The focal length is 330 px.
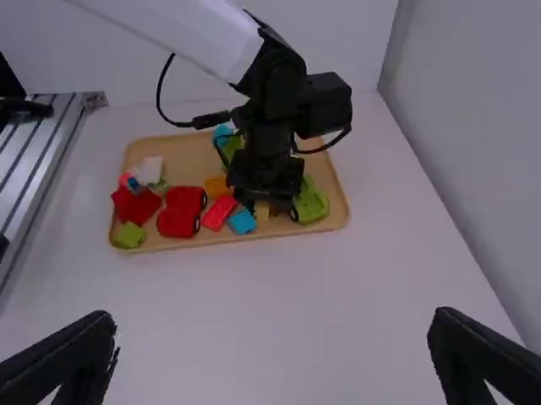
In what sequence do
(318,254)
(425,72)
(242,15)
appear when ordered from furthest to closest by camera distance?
(425,72), (318,254), (242,15)

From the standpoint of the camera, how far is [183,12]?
9.86 inches

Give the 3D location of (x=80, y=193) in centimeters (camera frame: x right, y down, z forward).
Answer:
(-33.2, -2.2, 57.3)

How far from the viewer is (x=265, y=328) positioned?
0.423m

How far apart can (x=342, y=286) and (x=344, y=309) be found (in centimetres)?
3.3

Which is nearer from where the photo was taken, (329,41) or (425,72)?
(425,72)

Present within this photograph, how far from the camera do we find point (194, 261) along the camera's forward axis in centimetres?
48.7

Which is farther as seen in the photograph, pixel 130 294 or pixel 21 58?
pixel 21 58

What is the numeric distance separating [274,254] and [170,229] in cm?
16.0

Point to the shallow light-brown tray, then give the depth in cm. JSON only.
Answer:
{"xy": [275, 227], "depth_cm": 52.3}

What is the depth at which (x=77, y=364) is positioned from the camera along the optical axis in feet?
0.254

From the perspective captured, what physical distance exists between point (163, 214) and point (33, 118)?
15.41 inches

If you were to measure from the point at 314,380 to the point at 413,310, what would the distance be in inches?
6.47

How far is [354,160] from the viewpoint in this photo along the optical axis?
0.627 metres

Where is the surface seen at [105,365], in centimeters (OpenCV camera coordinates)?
(-4.6, 4.4, 9.0)

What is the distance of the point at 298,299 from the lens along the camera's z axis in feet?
1.472

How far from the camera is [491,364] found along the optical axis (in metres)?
0.069

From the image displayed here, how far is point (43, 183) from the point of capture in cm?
55.1
